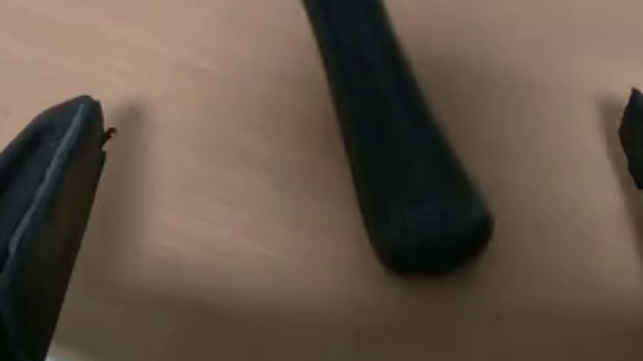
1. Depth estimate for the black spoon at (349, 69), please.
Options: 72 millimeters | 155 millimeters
155 millimeters
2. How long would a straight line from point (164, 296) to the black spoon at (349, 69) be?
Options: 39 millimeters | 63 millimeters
63 millimeters
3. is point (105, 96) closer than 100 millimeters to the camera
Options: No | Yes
No
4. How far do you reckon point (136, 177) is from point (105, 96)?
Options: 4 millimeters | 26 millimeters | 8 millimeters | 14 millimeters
26 millimeters
